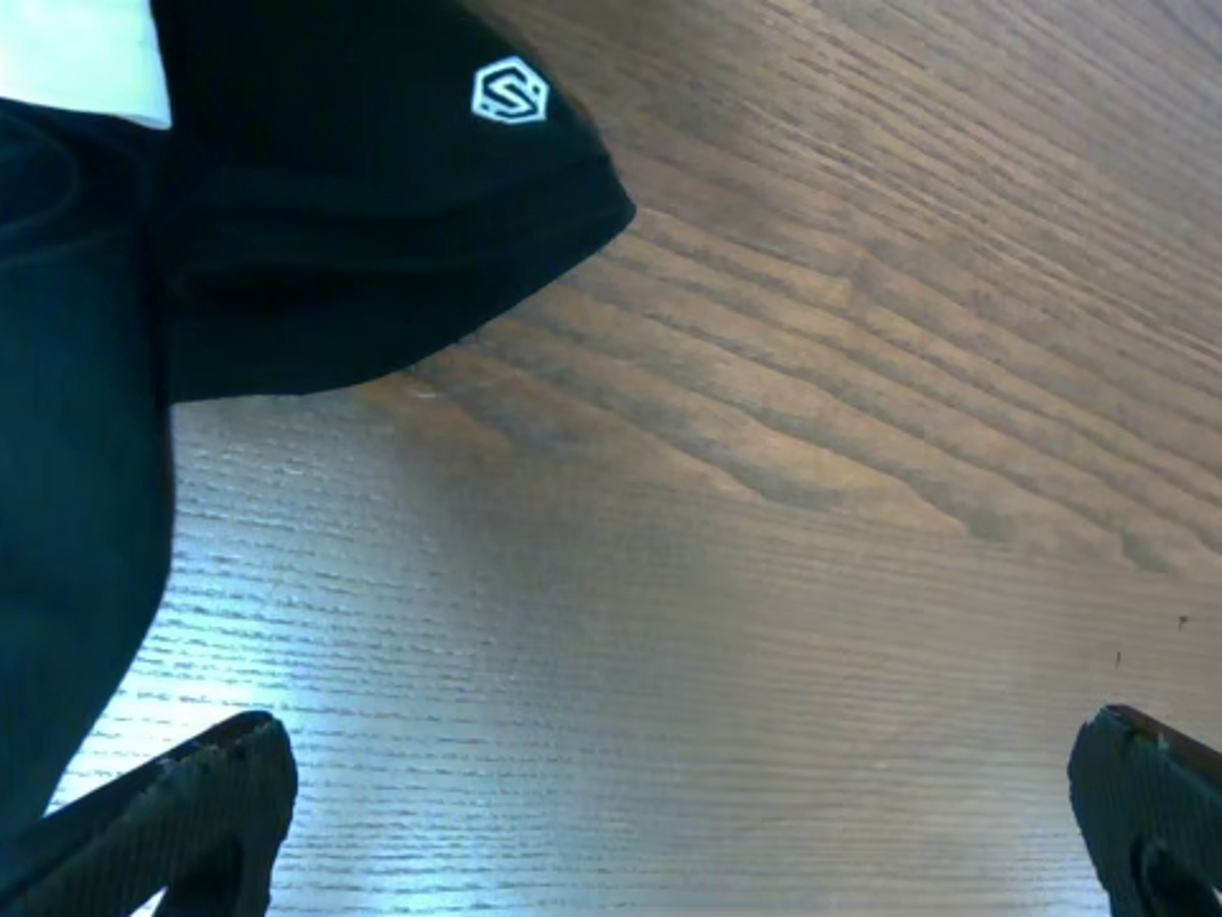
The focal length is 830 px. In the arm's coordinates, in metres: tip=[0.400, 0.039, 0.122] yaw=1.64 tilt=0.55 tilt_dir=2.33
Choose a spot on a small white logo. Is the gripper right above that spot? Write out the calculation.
Small white logo: pixel (512, 90)
Spot straight below the gripper: (464, 537)
Offset right in the image ≈ 0.010 m
Offset up in the image ≈ 0.108 m
Image right, in the arm's axes = (cos(yaw), sin(yaw)) = (cos(1.64), sin(1.64)) = (-0.069, 0.998)
Image up, in the arm's axes = (-sin(yaw), cos(yaw)) = (-0.998, -0.069)
Move = offset right × image right + offset up × image up = 0.010 × (-0.069, 0.998) + 0.108 × (-0.998, -0.069) = (-0.108, 0.003) m
Goal = tip + move = (0.400, 0.039) + (-0.108, 0.003) = (0.292, 0.042) m
Distance to move = √((-0.108)² + 0.003²) = 0.108 m
Lined up (within 0.02 m)? 0.108 ≥ 0.02, so no
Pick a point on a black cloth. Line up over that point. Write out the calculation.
Black cloth: pixel (268, 250)
Spot straight below the gripper: (464, 537)
Offset right in the image ≈ -0.042 m
Offset up in the image ≈ 0.067 m
Image right, in the arm's axes = (cos(yaw), sin(yaw)) = (cos(1.64), sin(1.64)) = (-0.069, 0.998)
Image up, in the arm's axes = (-sin(yaw), cos(yaw)) = (-0.998, -0.069)
Move = offset right × image right + offset up × image up = -0.042 × (-0.069, 0.998) + 0.067 × (-0.998, -0.069) = (-0.064, -0.047) m
Goal = tip + move = (0.400, 0.039) + (-0.064, -0.047) = (0.336, -0.008) m
Distance to move = √((-0.064)² + (-0.047)²) = 0.079 m
Lined up before moving (within 0.02 m)? 0.079 ≥ 0.02, so no
